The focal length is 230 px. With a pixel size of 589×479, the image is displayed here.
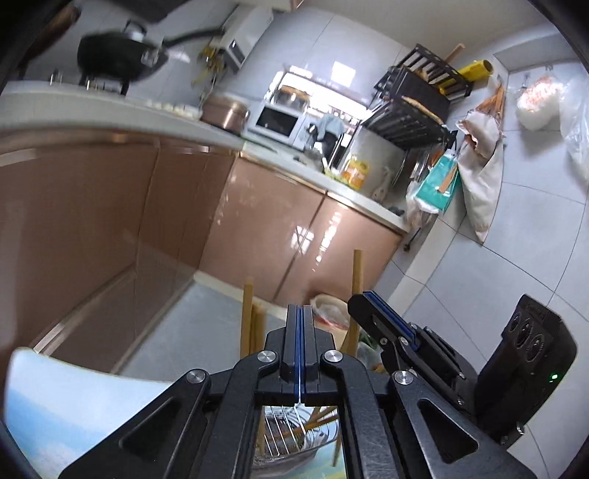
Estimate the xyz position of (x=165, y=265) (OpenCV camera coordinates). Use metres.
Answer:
(-0.457, 0.047, 0.682)

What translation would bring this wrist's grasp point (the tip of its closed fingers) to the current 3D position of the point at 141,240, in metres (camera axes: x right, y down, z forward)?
(-0.394, -0.063, 0.342)

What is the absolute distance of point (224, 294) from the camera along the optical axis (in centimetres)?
120.0

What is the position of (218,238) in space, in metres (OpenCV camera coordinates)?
(-0.394, -0.062, 1.076)

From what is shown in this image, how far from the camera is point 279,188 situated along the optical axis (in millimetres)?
981

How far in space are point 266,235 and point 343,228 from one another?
36.0cm

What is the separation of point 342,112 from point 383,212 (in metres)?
0.94

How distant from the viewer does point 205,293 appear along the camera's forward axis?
1.14 meters

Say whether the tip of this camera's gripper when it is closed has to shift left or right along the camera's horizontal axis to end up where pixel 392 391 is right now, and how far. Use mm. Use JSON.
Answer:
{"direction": "right", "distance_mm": 31}

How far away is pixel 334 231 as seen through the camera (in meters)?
1.04

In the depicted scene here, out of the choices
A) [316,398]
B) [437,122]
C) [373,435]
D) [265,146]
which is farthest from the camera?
[265,146]

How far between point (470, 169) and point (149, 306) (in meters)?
1.34

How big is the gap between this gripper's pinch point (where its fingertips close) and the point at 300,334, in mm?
36

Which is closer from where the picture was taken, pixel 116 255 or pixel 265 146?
pixel 116 255

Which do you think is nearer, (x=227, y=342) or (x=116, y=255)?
(x=116, y=255)

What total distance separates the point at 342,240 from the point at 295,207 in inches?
10.59

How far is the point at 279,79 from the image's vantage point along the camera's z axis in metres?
1.25

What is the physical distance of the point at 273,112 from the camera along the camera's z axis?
130.2 cm

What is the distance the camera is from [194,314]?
3.162 ft

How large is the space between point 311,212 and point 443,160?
64.8cm

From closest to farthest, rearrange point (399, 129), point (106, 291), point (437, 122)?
point (106, 291) < point (437, 122) < point (399, 129)

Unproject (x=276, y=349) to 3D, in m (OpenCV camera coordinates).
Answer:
(-0.009, 0.040, 0.087)

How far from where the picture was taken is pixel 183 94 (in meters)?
0.97

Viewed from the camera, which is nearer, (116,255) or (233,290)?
(116,255)

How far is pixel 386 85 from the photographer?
34.18 inches

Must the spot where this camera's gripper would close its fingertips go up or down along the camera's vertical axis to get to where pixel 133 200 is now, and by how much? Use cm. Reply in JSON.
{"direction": "up", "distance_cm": 14.1}

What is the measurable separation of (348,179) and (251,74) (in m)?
1.02
